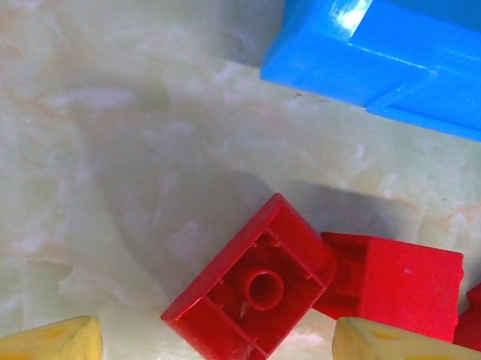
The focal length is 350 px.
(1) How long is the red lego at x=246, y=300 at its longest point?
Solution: 0.057m.
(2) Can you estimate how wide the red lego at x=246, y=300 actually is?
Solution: 0.036m.
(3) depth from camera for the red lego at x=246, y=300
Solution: 0.116m.
